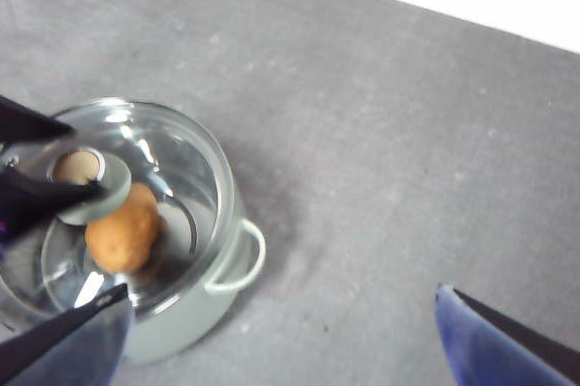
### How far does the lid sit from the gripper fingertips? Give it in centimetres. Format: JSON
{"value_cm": 37.5}

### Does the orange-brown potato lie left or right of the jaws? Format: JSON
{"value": "left"}

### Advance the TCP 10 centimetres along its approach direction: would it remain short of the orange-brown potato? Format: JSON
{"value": true}

